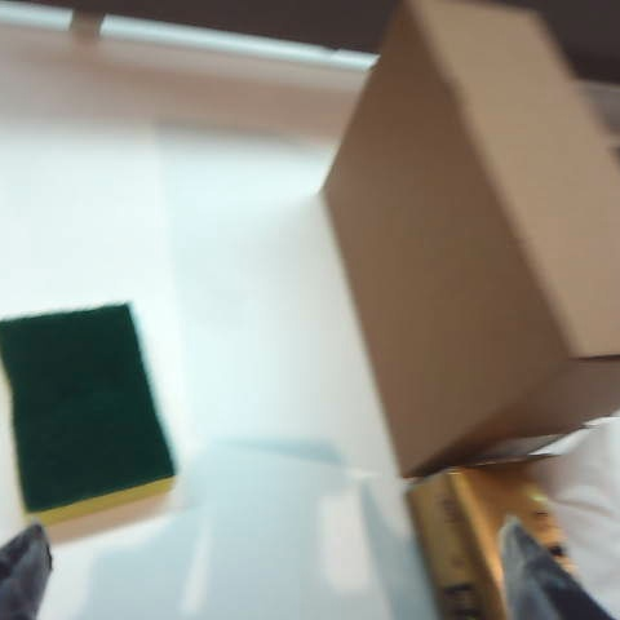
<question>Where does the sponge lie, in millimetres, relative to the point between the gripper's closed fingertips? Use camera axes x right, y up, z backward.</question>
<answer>[-106, -28, -189]</answer>
